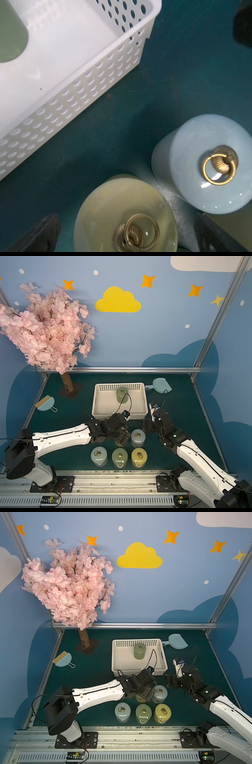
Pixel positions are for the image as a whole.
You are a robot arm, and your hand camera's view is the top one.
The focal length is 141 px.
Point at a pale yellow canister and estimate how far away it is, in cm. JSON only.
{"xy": [120, 204], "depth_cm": 10.2}
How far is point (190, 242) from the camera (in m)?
0.19
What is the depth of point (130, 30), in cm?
13.5
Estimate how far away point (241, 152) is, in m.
0.11
